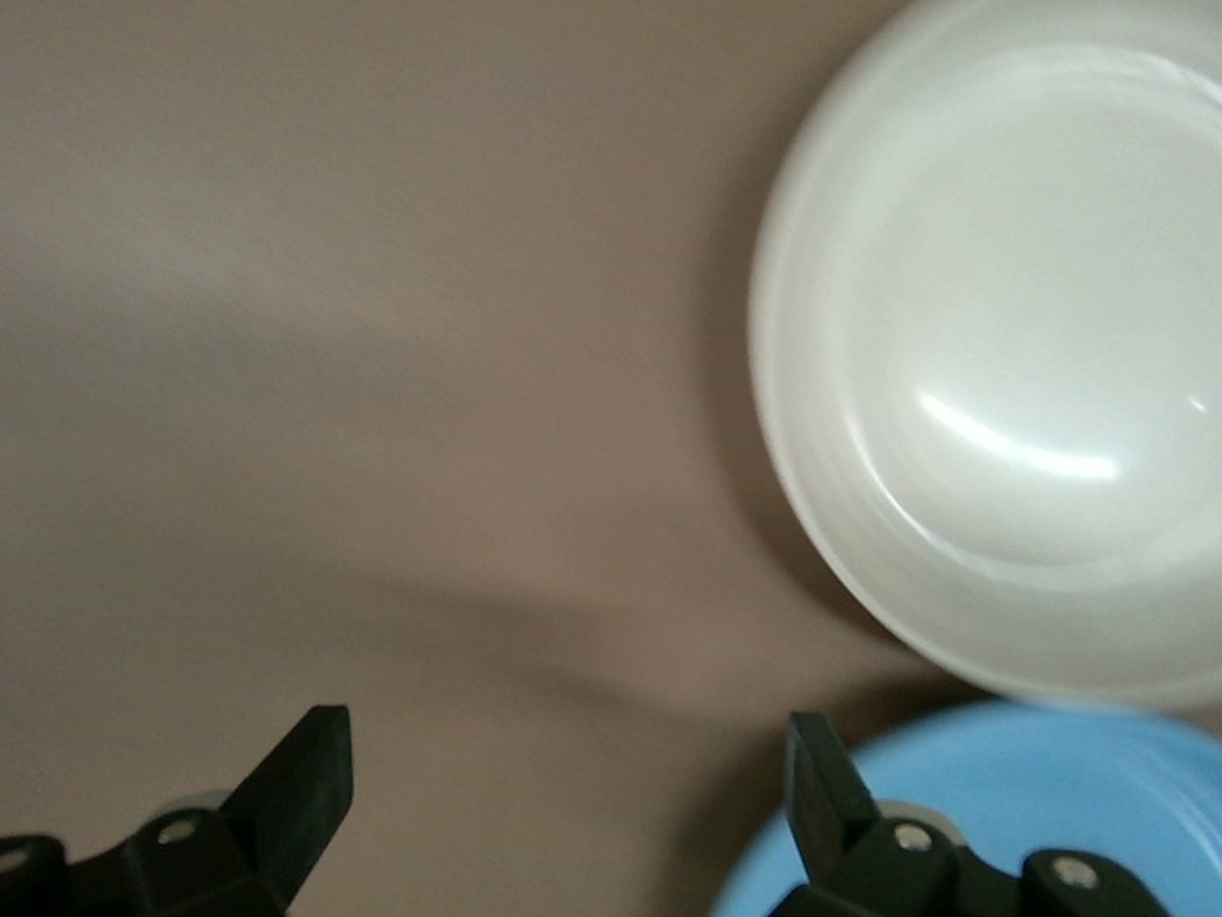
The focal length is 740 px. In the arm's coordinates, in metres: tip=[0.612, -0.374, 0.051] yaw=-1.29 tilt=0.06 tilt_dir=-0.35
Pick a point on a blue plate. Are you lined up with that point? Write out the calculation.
Blue plate: at (1068, 803)
Where the gripper would land: (575, 670)
Gap right in the picture: about 0.144 m
Gap up in the picture: about -0.042 m
Picture right, in the arm's axes = (cos(yaw), sin(yaw)) = (cos(-1.29), sin(-1.29)) = (0.277, -0.961)
Picture up, in the arm's axes = (-sin(yaw), cos(yaw)) = (0.961, 0.277)
Move = gap right * picture right + gap up * picture up = 0.144 * (0.277, -0.961) + (-0.042) * (0.961, 0.277) = (0.000, -0.150) m
Goal = tip + move = (0.612, -0.374) + (0.000, -0.150) = (0.612, -0.524) m
Length of the move = sqrt(0.000^2 + (-0.150)^2) = 0.150 m
Lined up (within 0.02 m)? 0.150 >= 0.02, so no
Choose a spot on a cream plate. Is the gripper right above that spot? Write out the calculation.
Cream plate: at (821, 383)
Where the gripper would land: (575, 670)
Gap right in the picture: about 0.071 m
Gap up in the picture: about 0.083 m
Picture right, in the arm's axes = (cos(yaw), sin(yaw)) = (cos(-1.29), sin(-1.29)) = (0.277, -0.961)
Picture up, in the arm's axes = (-sin(yaw), cos(yaw)) = (0.961, 0.277)
Move = gap right * picture right + gap up * picture up = 0.071 * (0.277, -0.961) + 0.083 * (0.961, 0.277) = (0.099, -0.045) m
Goal = tip + move = (0.612, -0.374) + (0.099, -0.045) = (0.711, -0.419) m
Length of the move = sqrt(0.099^2 + (-0.045)^2) = 0.109 m
Lined up (within 0.02 m)? 0.109 >= 0.02, so no
